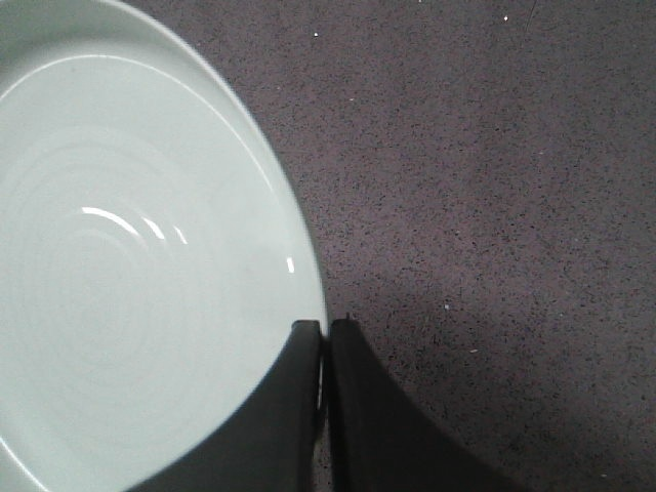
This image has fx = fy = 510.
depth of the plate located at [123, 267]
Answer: 17.0cm
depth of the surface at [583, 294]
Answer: 38.2cm
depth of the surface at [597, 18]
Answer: 54.6cm
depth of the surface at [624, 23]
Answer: 53.3cm
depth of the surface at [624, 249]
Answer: 39.8cm
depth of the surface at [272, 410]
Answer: 7.8cm
